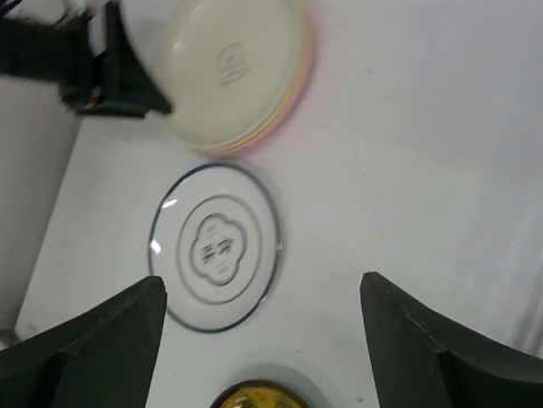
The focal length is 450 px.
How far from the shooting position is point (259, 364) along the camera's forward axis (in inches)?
16.92

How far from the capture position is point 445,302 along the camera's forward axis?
1.135 feet

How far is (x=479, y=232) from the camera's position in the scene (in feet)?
1.12

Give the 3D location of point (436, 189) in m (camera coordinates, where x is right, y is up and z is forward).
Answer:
(0.136, 0.011, 0.365)

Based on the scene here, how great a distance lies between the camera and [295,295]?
1.378ft

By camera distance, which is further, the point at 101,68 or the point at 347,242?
the point at 101,68

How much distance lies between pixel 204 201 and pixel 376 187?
0.645 feet

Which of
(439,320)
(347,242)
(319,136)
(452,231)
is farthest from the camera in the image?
(319,136)

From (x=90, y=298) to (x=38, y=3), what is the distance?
17.00 inches

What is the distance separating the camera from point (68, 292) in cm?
61.7

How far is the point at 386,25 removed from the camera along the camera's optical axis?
415 millimetres

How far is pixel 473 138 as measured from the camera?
35.6cm

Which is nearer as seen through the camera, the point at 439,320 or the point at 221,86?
the point at 439,320

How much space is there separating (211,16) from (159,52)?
74 millimetres

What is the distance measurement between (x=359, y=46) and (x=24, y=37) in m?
0.31

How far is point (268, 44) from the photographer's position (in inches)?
18.53

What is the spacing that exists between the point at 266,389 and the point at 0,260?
541mm

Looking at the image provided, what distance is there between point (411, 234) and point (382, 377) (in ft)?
0.87

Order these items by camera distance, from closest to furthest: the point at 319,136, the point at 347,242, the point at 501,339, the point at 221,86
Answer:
1. the point at 501,339
2. the point at 347,242
3. the point at 319,136
4. the point at 221,86

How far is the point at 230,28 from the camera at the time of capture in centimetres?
50.3

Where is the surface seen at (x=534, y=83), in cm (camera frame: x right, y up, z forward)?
(20.1, 9.2, 33.8)

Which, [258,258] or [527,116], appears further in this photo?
[258,258]

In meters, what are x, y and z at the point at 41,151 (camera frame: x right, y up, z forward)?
(-0.370, 0.084, 0.721)
